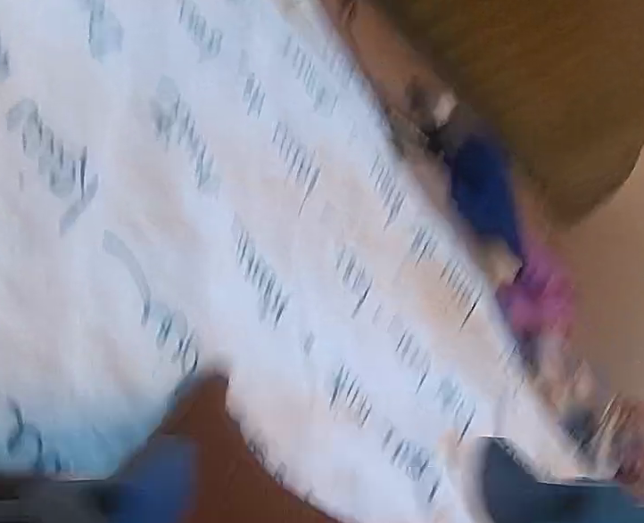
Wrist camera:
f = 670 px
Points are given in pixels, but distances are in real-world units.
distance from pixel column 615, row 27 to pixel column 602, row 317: 1.063 metres
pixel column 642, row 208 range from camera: 2.030 metres
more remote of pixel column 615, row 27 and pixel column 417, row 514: pixel column 615, row 27
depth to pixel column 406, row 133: 0.789 metres
